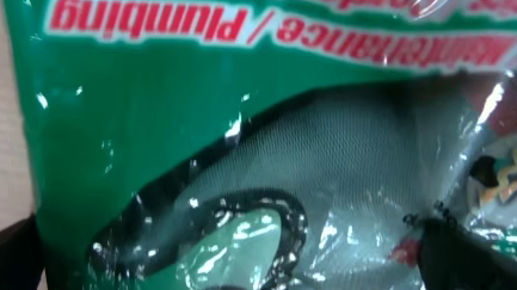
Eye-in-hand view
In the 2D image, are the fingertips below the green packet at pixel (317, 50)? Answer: yes
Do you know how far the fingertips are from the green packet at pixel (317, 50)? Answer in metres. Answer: 0.050 meters
